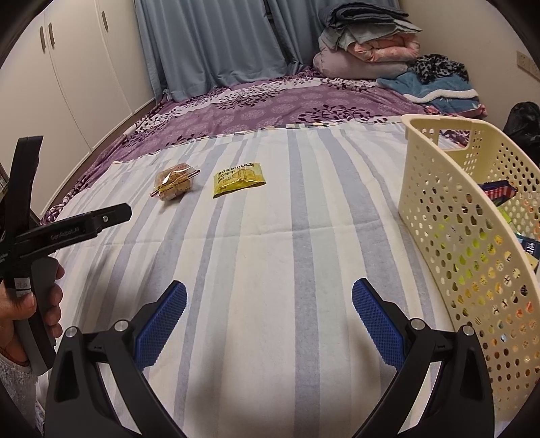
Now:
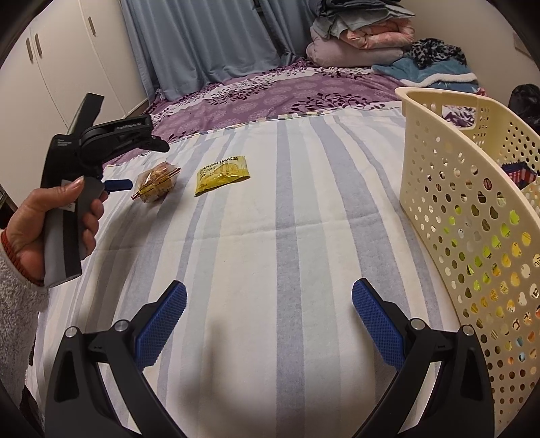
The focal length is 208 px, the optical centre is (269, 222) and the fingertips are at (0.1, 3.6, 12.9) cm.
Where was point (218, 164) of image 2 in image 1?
[235, 169]
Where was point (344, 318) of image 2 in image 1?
[350, 313]
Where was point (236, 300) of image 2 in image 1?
[257, 291]
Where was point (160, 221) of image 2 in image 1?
[179, 219]
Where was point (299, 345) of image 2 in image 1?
[314, 328]
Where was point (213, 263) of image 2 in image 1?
[235, 258]
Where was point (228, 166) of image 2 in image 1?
[245, 171]
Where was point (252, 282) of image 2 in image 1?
[272, 276]
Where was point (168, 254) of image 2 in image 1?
[189, 249]
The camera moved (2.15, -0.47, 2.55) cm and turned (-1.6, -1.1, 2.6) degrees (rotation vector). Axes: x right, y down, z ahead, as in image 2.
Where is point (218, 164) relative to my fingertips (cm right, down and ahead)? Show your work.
Same point in image 1: (235, 169)
Lens distortion: too large to triangulate
Depth by eye: about 27.0 cm
Right of the camera: about -6.9 cm
Down from the camera: about -7.8 cm
Offset = (right, down, depth) - fingertips = (-6.9, -7.8, 27.0) - (0.1, 3.6, 12.9) = (-7.0, -11.4, 14.1) cm
Between the fingers? no
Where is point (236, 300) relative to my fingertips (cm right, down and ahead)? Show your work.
Same point in image 1: (257, 291)
Lens distortion: too large to triangulate
Depth by eye: about 15.1 cm
Right of the camera: about -2.5 cm
Down from the camera: about 6.1 cm
Offset = (right, down, depth) - fingertips = (-2.5, 6.1, 15.1) - (0.1, 3.6, 12.9) = (-2.6, 2.5, 2.2) cm
Between the fingers? no
